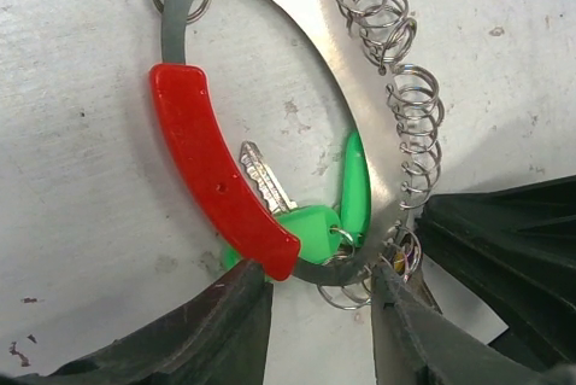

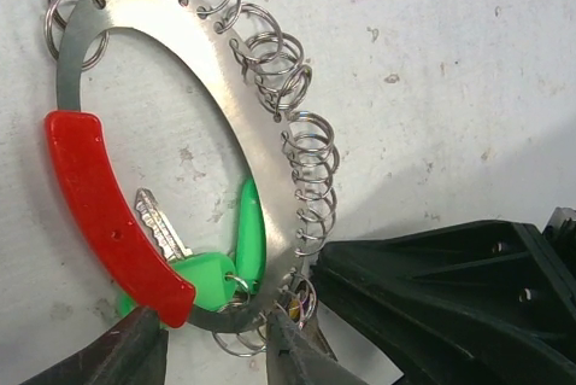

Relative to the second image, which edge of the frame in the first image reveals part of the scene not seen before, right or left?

left

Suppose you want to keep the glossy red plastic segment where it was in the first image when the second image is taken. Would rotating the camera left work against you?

no

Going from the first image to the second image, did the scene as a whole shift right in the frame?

no

